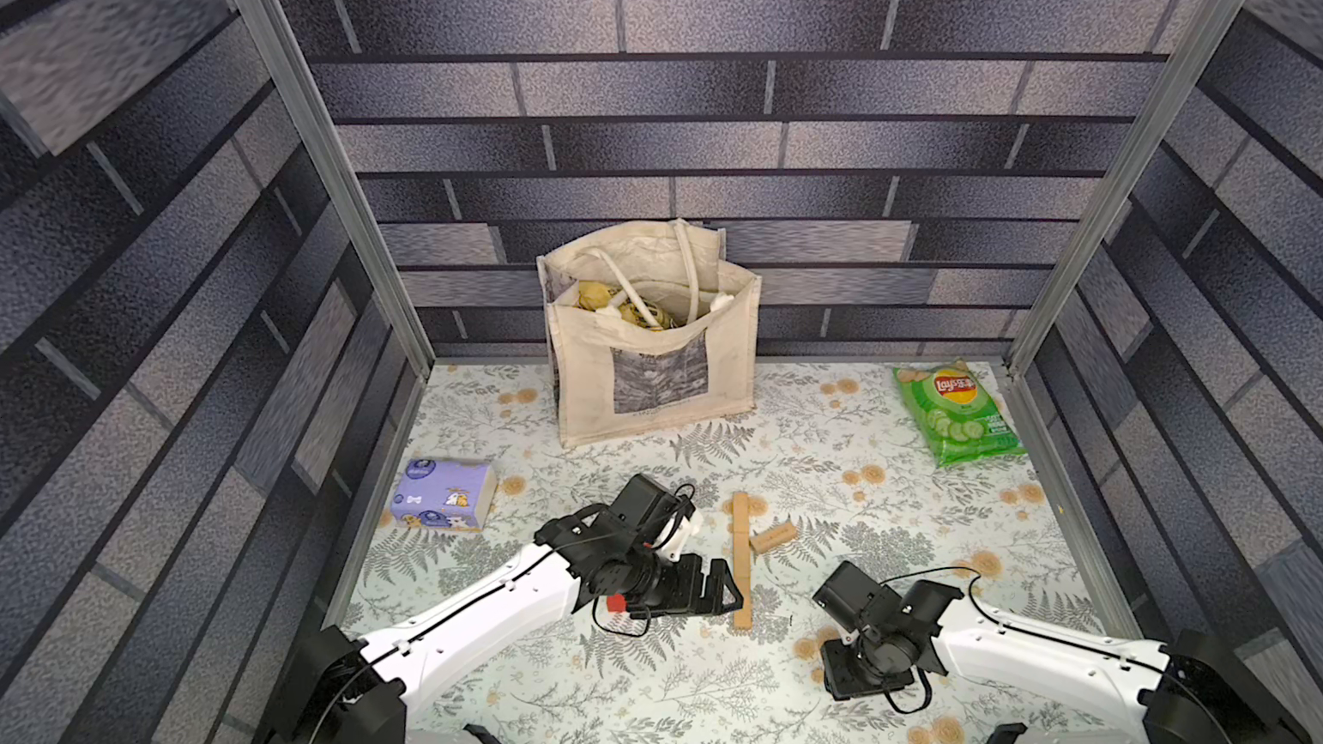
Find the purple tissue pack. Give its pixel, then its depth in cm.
(429, 493), 97.3 cm
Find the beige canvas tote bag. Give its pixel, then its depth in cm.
(646, 320), 95.8 cm
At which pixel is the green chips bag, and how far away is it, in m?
(951, 407), 1.070 m
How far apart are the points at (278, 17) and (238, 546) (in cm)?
66.9
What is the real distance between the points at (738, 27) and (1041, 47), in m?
0.414
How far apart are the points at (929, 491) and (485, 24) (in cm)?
95.5
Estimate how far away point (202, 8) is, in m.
0.708
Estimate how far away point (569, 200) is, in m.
1.008
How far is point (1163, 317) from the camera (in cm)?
89.0
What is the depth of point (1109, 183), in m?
0.955
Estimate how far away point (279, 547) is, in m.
0.840
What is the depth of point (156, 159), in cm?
63.9
